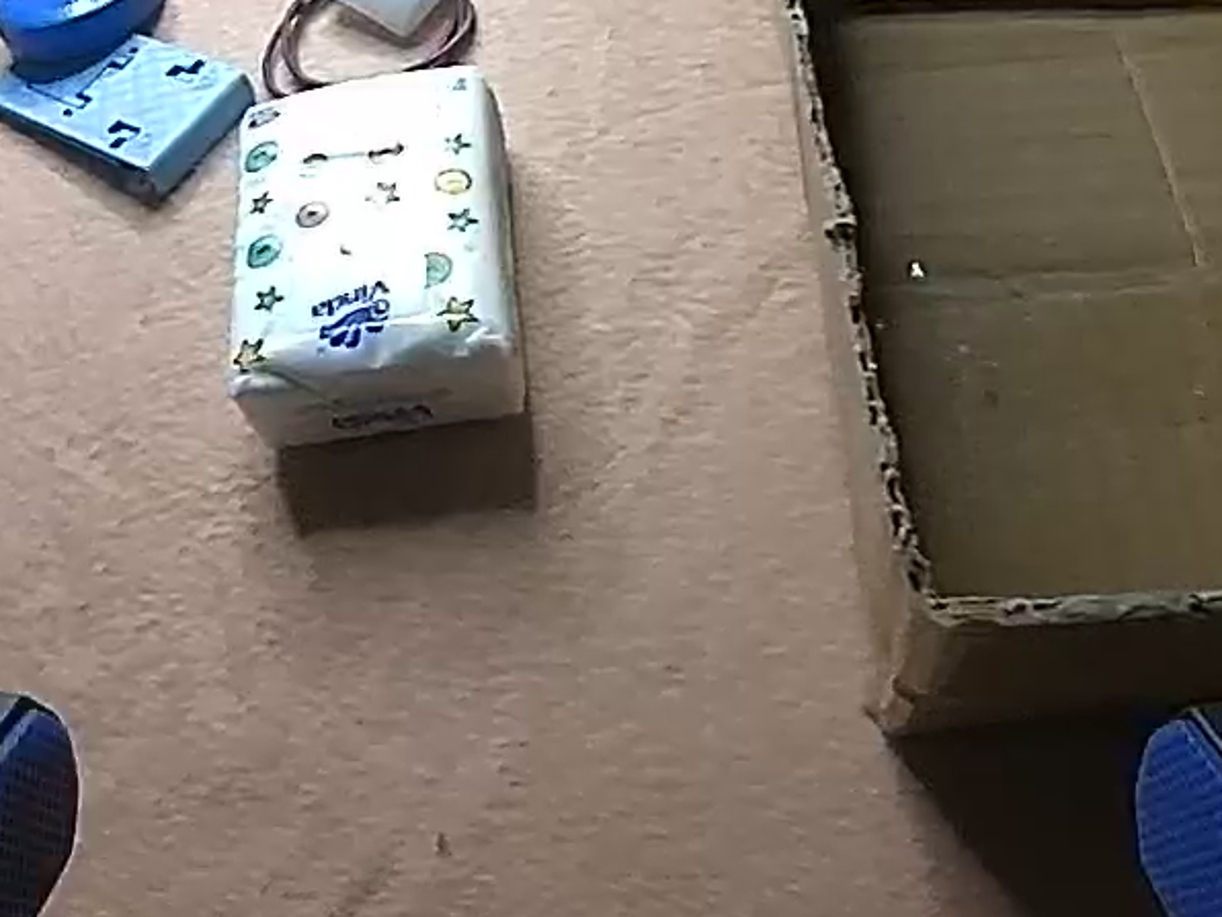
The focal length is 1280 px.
Should the operator aim the camera further right or left to push the patterned white tissue pack out of the frame sooner?
Right.

When the patterned white tissue pack is dragged toward the photo's centre, which side of it leads, left or right?
Right.

